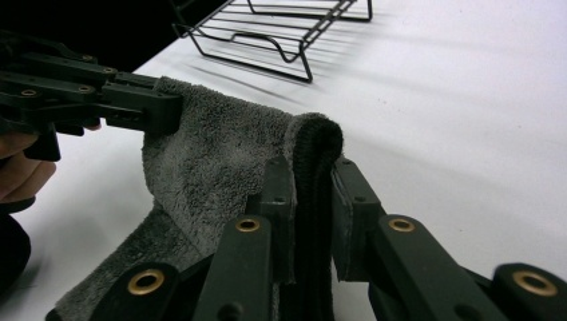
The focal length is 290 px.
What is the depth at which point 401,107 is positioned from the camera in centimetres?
22.1

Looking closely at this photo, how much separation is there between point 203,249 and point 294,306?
98 mm

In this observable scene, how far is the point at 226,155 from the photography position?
0.158 m

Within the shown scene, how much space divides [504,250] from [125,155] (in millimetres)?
326

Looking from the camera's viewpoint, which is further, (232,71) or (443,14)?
(232,71)

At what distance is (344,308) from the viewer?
14.9 cm

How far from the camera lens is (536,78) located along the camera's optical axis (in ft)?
0.650

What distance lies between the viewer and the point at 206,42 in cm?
42.7

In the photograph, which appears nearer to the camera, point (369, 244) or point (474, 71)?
point (369, 244)

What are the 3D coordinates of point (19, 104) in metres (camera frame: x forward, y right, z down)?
(0.137, -0.125, -0.026)

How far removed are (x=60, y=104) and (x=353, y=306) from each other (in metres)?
0.181

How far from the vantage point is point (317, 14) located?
0.365 meters

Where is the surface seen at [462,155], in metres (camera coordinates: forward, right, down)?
(0.180, 0.112, -0.003)

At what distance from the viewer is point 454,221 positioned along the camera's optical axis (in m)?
0.158

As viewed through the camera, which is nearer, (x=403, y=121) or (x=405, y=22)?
(x=403, y=121)

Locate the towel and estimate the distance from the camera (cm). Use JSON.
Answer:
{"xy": [214, 134], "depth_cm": 16.4}

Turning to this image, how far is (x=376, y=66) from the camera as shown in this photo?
26.2 centimetres

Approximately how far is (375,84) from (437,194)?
115mm
